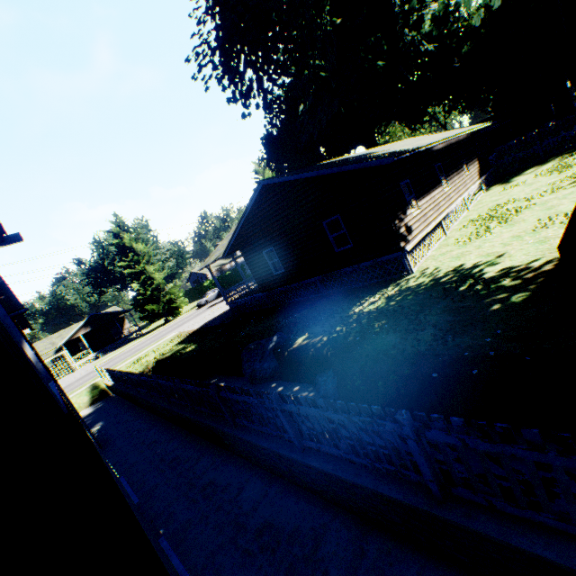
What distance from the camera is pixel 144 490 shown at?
27.7 ft

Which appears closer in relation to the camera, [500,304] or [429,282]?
[500,304]

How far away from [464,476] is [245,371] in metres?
9.18

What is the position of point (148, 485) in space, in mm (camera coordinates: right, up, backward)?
(-4119, -5852, -8531)

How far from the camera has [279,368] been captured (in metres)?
10.9

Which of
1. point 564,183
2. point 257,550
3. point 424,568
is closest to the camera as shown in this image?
point 424,568

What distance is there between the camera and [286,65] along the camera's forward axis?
9500 mm

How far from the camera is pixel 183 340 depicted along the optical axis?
76.1 feet

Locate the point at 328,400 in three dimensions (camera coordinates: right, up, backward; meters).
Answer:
(0.59, -1.65, -4.21)

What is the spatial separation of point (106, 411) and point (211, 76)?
19.4 meters

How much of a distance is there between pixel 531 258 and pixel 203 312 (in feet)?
106

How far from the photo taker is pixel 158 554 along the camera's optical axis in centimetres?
155

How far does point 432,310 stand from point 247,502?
6682 mm

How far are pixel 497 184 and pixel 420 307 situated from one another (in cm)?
2023

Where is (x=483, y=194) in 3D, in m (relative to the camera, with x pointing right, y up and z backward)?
(14.38, 6.84, -21.16)

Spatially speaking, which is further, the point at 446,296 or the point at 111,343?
the point at 111,343

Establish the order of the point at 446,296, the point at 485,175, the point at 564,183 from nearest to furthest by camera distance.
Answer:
the point at 446,296, the point at 564,183, the point at 485,175

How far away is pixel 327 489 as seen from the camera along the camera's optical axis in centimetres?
512

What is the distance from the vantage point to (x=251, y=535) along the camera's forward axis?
17.9 feet

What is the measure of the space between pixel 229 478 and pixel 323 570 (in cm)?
353

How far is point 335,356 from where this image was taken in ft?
27.5

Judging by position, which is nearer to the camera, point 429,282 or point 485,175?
point 429,282

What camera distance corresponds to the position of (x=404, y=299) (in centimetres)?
992
